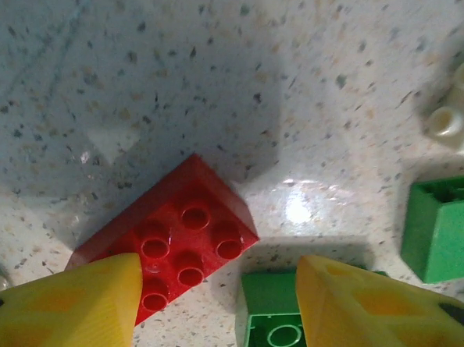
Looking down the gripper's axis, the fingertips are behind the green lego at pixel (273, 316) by 0.4 inches.
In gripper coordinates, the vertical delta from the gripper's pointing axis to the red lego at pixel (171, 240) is 0.3 inches up.
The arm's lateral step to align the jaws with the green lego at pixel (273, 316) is 0.9 inches right.
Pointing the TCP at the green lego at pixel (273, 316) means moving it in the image down.
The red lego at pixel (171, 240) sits 3.7 inches from the camera.
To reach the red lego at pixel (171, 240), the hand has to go left.
